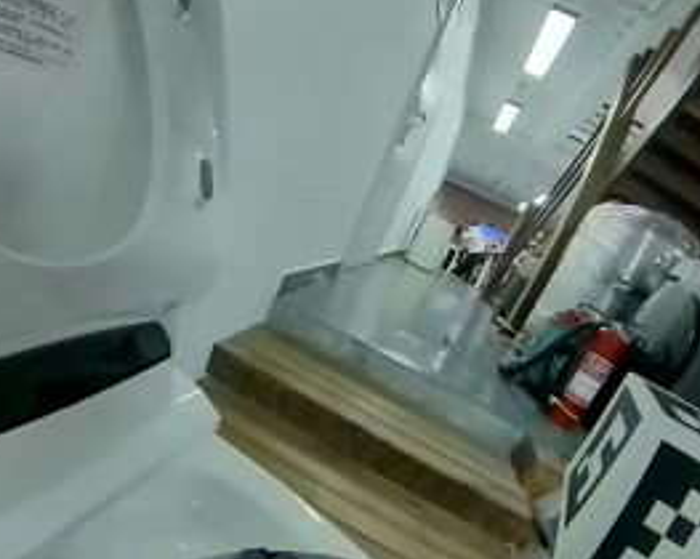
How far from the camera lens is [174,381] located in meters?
0.40

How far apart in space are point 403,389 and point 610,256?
145.6cm

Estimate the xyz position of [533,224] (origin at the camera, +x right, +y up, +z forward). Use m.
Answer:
(1.782, 0.560, 3.950)

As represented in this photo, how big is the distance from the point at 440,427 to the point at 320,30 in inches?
43.91

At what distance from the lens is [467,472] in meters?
1.01

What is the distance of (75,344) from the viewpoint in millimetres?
268

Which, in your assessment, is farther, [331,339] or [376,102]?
[376,102]

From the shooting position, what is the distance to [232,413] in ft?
3.12

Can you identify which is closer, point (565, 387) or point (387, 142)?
point (565, 387)

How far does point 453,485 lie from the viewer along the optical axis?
95.5 centimetres

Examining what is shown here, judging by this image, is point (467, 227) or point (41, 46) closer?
point (41, 46)

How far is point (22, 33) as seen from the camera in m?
0.23

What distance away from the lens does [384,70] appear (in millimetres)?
1479

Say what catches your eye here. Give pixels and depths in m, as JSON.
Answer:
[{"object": "raised lid", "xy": [19, 65], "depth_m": 0.230}, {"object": "fire extinguisher", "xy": [584, 371], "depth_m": 1.427}]

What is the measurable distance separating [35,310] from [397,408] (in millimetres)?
1100

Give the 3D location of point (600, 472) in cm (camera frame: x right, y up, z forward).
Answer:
(9.7, -6.7, 13.3)

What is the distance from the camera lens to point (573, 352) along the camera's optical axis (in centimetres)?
156.9

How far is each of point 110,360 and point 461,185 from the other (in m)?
4.55
